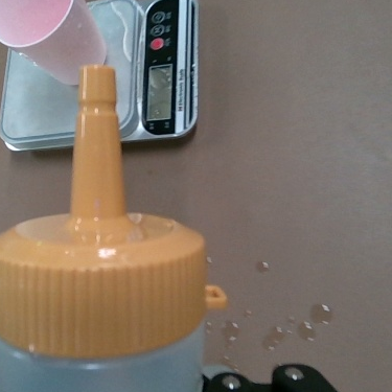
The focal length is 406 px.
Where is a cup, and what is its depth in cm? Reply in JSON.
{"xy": [42, 17], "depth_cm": 34.5}
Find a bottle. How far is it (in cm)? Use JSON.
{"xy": [94, 289], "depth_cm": 7.6}
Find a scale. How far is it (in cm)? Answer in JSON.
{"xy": [167, 80], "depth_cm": 37.0}
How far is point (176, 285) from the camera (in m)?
0.20
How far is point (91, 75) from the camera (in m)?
0.09
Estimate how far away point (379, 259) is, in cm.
30.0
